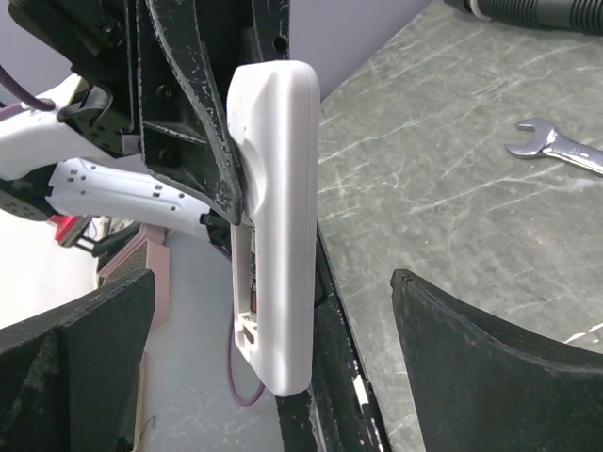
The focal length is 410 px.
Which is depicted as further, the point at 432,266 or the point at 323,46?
the point at 323,46

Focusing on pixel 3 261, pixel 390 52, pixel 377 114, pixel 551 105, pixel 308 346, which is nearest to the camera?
pixel 308 346

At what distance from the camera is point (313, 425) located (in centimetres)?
43.9

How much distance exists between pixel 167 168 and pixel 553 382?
0.592 ft

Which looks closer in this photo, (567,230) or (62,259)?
(567,230)

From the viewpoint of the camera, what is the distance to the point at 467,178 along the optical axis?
0.45m

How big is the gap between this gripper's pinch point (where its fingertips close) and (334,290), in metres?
0.36

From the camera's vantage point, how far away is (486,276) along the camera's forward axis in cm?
39.1

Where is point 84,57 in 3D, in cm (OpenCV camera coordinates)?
(-13.5, -10.4, 24.6)

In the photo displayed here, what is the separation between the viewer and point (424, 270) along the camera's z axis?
1.433 feet

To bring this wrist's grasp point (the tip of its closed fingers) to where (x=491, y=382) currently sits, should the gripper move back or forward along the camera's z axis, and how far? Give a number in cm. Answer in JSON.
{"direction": "back", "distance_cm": 7.3}

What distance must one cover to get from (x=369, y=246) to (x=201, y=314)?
0.32m

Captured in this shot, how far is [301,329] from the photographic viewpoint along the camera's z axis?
0.16 meters

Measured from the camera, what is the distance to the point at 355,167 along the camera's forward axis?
575 mm

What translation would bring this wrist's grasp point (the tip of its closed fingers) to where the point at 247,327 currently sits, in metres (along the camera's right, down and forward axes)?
(-0.013, 0.026, 0.027)

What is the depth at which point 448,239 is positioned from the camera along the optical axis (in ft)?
1.42

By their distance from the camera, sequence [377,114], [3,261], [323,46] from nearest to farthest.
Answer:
[377,114]
[323,46]
[3,261]

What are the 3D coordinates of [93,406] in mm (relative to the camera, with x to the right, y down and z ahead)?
(-52, 45, 100)

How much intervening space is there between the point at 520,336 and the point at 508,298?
12.61 inches

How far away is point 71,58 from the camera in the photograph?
24.7 cm

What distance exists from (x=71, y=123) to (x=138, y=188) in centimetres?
16.0

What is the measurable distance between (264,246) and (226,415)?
1.500 feet

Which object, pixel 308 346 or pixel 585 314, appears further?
pixel 585 314

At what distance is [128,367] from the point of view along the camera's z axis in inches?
4.79

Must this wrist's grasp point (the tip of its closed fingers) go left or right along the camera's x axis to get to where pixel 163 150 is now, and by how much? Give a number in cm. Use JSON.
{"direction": "left", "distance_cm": 5.6}

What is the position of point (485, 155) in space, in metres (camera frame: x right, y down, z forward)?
(0.198, -0.076, 0.446)

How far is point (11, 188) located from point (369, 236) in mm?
416
